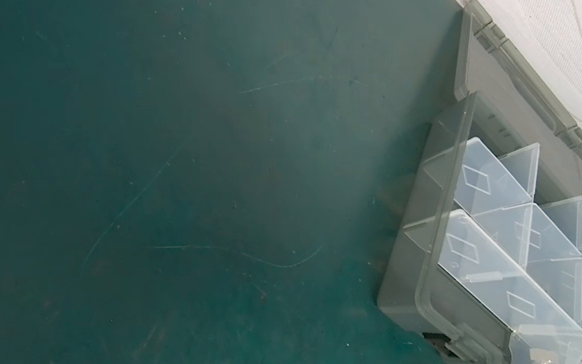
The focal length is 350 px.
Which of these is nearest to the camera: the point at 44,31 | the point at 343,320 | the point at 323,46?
the point at 44,31

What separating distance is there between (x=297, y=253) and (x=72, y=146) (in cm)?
13.5

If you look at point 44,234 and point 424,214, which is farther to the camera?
point 424,214

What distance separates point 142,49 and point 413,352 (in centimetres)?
25.8

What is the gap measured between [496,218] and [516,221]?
1.9cm

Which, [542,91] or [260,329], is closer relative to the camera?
[260,329]

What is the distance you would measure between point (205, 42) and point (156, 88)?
0.049 meters

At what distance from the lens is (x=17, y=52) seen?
0.584 ft

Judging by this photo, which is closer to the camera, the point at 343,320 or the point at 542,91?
the point at 343,320

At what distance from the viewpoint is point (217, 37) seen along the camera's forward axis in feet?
0.794

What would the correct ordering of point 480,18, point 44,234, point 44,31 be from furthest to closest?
1. point 480,18
2. point 44,31
3. point 44,234

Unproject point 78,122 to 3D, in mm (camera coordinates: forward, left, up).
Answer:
(182, 108, 28)

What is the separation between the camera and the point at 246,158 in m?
0.226

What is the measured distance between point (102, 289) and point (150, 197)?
4.8 cm

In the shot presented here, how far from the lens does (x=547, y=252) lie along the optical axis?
308mm

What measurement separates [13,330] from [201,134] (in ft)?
0.408

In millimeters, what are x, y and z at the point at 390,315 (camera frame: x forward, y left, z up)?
(235, -67, -84)

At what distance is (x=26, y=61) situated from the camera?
17.9 centimetres

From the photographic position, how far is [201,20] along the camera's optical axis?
0.785ft

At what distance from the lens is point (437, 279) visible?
0.279 m

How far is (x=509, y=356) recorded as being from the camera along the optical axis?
11.42 inches

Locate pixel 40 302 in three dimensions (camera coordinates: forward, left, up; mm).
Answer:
(154, 109, -49)

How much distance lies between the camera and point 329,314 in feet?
0.734
